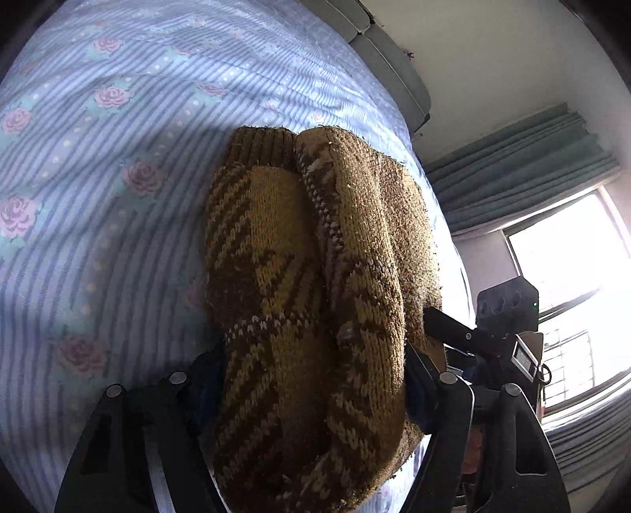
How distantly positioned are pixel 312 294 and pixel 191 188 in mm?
84

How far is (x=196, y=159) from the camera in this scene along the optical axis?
0.382 ft

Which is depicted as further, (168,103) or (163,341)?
(168,103)

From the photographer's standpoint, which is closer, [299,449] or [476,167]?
[299,449]

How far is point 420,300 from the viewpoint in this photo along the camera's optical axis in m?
0.137

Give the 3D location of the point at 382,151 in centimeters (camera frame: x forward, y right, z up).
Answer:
(43.9, 14.4, 23.8)

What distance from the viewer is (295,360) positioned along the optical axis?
0.079m

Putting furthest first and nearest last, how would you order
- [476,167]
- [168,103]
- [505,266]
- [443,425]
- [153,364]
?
[476,167], [505,266], [168,103], [153,364], [443,425]

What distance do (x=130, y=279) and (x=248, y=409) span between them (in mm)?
68

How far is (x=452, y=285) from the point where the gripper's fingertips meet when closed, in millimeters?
611

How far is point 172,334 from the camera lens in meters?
0.085

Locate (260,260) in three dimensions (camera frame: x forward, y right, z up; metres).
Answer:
(0.088, -0.019, 0.003)

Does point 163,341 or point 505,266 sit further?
point 505,266

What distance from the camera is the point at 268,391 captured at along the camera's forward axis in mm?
73

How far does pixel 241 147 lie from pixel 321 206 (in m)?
0.061

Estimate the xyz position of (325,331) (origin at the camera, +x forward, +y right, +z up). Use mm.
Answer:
(88, 5, -23)

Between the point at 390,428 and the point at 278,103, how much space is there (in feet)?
0.820

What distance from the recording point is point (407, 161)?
2.479 ft

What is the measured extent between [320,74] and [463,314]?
2.387 ft

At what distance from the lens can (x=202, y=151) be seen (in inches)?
4.73

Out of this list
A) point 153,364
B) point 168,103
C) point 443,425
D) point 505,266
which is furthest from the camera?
point 505,266

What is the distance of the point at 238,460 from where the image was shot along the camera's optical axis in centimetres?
6.4

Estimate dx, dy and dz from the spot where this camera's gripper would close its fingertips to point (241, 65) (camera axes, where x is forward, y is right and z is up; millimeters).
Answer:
(45, -72, 243)

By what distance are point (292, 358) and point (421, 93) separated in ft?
7.053

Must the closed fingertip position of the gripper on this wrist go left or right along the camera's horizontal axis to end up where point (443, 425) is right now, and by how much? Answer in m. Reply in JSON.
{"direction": "right", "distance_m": 0.039}

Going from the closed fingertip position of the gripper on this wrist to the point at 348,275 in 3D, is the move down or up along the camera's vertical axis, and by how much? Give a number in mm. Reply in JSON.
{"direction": "up", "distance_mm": 32}

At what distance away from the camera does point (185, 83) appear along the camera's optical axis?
0.381ft
